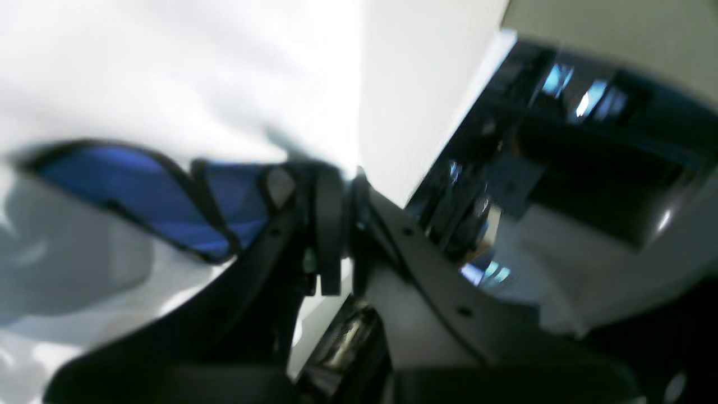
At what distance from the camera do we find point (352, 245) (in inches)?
3.98

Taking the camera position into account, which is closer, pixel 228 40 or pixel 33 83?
pixel 33 83

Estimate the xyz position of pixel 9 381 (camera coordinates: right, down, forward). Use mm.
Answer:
(-115, 59, 98)

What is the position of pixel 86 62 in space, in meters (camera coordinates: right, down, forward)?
(-0.069, -0.035, 0.077)

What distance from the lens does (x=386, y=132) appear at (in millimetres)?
297

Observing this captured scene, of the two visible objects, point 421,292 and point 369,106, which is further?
point 369,106

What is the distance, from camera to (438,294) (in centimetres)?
6.3

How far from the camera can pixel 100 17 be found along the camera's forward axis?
0.075 meters

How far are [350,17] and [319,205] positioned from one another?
4.68 inches

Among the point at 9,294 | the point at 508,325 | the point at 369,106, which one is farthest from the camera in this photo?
the point at 369,106

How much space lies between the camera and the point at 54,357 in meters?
0.107

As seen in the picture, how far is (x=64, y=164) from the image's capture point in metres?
0.082

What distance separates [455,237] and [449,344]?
51.6 centimetres

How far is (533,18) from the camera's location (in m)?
0.467

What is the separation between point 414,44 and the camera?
0.254m

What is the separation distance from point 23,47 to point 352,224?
8.9cm

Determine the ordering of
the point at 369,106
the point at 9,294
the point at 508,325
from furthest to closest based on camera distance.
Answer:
the point at 369,106 → the point at 9,294 → the point at 508,325

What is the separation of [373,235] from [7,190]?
9.3cm

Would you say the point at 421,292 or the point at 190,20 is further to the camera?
the point at 190,20

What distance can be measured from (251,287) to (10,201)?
69 millimetres

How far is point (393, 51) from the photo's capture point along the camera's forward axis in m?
0.227

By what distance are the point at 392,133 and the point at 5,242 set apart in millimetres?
285

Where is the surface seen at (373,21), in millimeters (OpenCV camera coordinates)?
(9, -108, 183)
